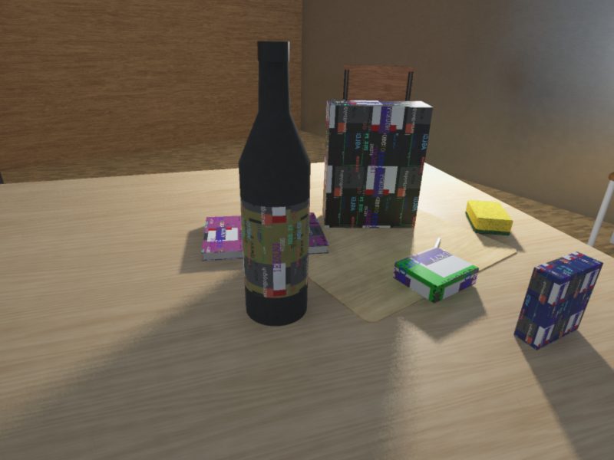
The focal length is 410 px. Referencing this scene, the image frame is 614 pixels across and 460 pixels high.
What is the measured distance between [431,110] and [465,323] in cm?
33.4

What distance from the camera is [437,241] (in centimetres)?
66.3

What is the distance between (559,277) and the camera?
1.345 feet

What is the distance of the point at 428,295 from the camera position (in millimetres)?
520

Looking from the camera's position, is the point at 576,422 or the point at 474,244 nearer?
the point at 576,422

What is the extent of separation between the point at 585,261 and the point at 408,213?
0.987 ft

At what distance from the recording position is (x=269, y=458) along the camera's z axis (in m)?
0.325

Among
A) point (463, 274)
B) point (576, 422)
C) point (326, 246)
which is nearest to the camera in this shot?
point (576, 422)

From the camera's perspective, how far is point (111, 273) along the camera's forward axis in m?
0.568

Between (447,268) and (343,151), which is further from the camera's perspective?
(343,151)

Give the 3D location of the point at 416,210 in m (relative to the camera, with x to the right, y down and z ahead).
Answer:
(0.190, -0.034, 0.706)

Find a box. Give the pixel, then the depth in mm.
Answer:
(556, 299), 418 mm

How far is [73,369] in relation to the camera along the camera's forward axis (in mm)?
406

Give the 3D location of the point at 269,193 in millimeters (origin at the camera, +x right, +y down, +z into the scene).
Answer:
(-38, -36, 402)

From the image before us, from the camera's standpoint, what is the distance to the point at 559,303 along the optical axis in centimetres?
42.4

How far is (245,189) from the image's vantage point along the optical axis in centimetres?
41.4

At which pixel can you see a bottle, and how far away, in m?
(275, 199), 0.404 m

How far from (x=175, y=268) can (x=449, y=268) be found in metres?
0.383

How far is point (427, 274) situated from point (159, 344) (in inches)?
13.28

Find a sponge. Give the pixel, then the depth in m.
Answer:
(488, 218), 0.696 m
